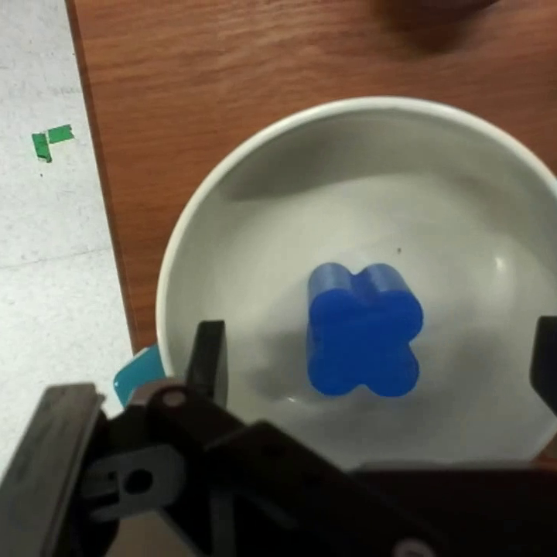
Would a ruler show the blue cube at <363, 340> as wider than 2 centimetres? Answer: yes
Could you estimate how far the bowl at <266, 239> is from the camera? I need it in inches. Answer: The bowl at <266, 239> sits about 8.5 inches away.
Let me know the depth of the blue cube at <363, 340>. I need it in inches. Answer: Depth: 7.2 inches.
